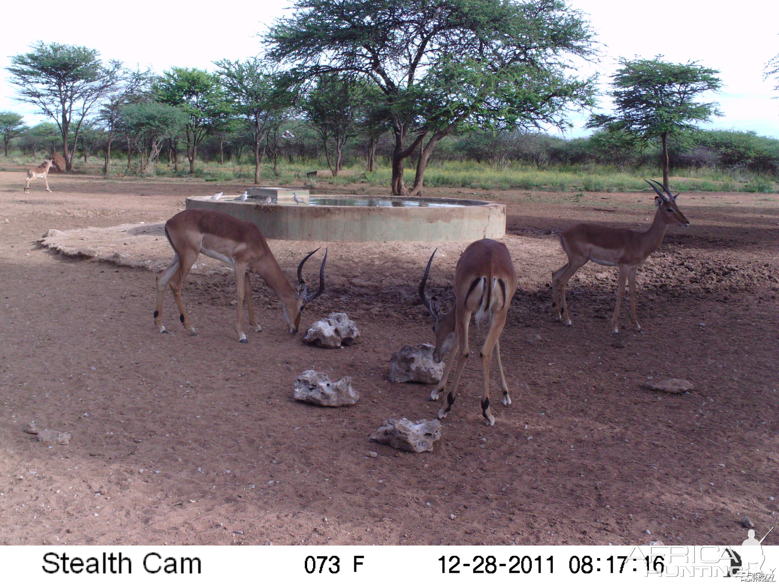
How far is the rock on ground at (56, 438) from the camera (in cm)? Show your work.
Edges: (37, 434), (69, 439)
True size ≈ 19.4 cm
Size in the image = √((69 - 37)² + (439 - 434)²) = 32 px
Focal length ≈ 630 px
Distance = focal length × true size / size in the image = 630 × 19.4 / 32 = 381.9 cm
